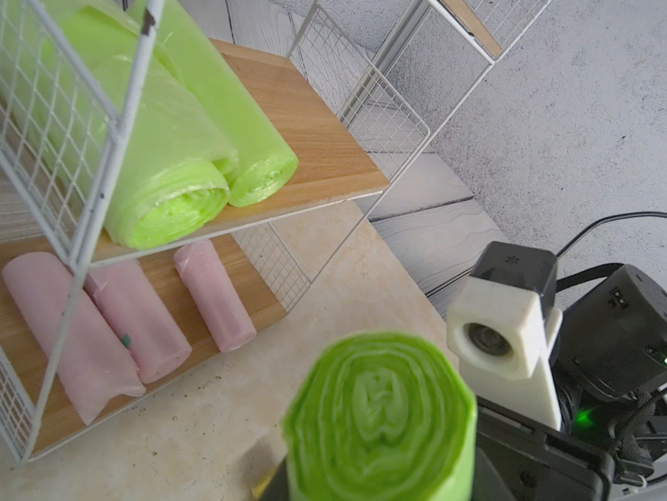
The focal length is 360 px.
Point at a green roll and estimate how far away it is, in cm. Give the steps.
Position in the image: (349, 455)
Edges: (287, 443), (474, 443)
Size in the image = 474 - 287 = 187 px
Real size ≈ 3.7 cm
Distance from the camera = focal length · real size / size in the image = 360 · 3.7 / 187 = 7.1 cm
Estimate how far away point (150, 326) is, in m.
0.343
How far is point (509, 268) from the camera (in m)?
0.141
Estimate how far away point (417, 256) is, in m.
0.850
